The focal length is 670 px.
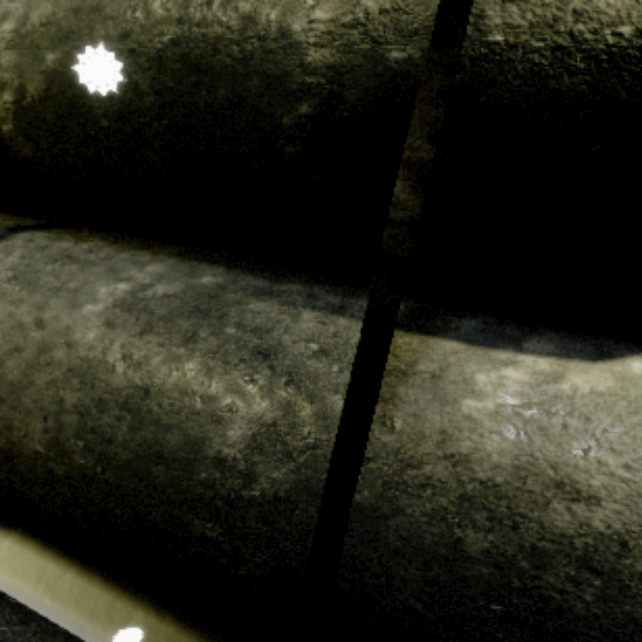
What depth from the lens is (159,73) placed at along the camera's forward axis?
134 inches

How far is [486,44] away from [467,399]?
1.32 meters

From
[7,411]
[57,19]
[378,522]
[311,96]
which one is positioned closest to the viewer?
[378,522]

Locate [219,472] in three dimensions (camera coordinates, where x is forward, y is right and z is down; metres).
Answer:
(2.81, -0.43, 0.65)

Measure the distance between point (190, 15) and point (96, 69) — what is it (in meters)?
0.98

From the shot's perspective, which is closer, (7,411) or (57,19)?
(7,411)

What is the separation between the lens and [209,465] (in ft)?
9.32

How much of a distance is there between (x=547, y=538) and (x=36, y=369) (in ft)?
8.58

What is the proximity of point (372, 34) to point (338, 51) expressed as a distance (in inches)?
6.2

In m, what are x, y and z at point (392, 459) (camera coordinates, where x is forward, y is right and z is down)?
(2.48, 0.27, 0.53)

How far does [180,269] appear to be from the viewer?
3629 mm

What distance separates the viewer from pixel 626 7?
2308 millimetres

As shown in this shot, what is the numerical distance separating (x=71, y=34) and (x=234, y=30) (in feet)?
3.60

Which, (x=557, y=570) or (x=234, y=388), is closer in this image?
(x=557, y=570)

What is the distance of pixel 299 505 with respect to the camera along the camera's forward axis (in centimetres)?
261

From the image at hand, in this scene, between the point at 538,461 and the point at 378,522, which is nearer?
the point at 538,461

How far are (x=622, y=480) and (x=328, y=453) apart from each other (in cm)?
107

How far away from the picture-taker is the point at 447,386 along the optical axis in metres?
2.57

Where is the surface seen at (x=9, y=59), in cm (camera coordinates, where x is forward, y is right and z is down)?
(396, -177, -147)

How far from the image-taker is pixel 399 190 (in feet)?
8.46

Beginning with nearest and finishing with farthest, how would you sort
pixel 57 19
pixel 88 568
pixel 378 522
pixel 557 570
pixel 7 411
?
pixel 557 570 < pixel 378 522 < pixel 7 411 < pixel 57 19 < pixel 88 568

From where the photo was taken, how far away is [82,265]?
384 cm

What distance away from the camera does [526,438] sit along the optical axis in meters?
2.33
